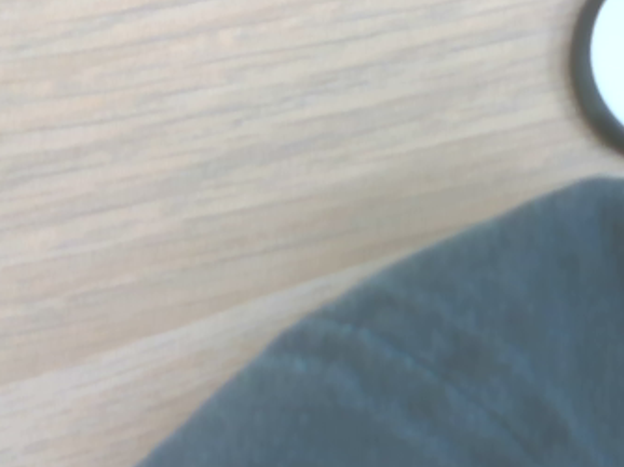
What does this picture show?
A blurry close-up of dark grey fabric with stitching on a light wood-grain surface, with part of a dark-rimmed white round object at the top right.
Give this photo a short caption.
Stitched cloth item on pale wood
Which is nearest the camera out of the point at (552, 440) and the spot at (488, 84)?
the point at (552, 440)
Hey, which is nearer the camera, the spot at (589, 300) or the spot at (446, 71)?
the spot at (589, 300)
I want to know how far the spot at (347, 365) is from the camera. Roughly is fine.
about 5 in
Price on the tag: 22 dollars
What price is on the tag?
The price on the tag is 22 dollars.
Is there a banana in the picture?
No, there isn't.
